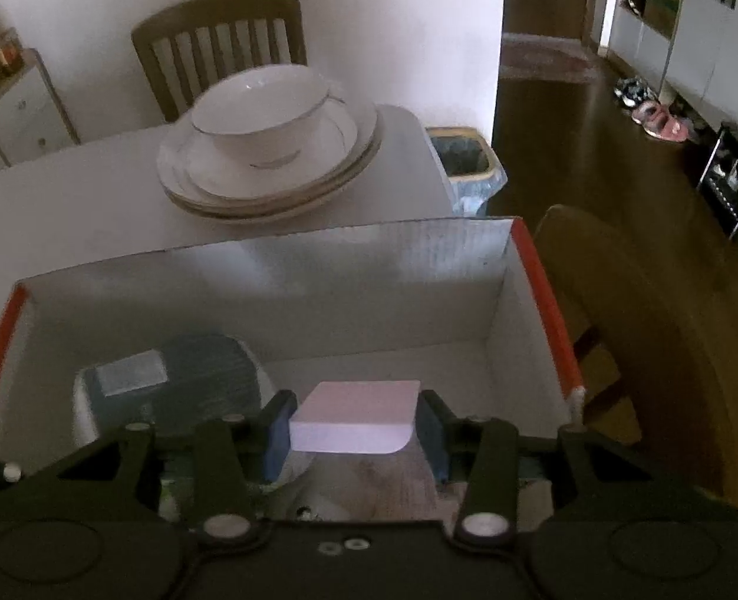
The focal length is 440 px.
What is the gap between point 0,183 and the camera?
47.6 cm

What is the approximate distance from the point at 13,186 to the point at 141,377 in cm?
52.6

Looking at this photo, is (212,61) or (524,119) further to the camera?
(524,119)

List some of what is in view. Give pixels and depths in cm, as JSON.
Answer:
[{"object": "white bowl", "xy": [264, 122], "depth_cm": 32.1}, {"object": "bin", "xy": [465, 160], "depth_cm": 117.0}, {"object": "wooden chair", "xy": [220, 48], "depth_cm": 93.5}, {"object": "white rectangular block", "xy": [359, 416], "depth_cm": 12.5}]

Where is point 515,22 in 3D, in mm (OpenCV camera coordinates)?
(926, -1730, 2241)

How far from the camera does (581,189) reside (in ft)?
4.872

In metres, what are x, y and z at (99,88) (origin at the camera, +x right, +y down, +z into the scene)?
(-0.788, -0.621, 1.001)

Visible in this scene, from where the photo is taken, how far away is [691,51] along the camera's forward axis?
1403 millimetres

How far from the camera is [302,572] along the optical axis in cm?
4.8

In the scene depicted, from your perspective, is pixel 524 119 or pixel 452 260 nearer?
pixel 452 260

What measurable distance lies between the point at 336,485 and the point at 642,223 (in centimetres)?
157.4

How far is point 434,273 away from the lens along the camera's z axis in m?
0.220

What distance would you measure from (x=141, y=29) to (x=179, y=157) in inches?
32.12

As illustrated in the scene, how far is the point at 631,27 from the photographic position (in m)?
1.828

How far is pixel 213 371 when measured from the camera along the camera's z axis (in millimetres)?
215

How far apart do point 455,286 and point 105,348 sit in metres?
0.223

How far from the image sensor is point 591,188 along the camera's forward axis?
1.486m

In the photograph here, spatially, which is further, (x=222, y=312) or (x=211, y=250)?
(x=222, y=312)
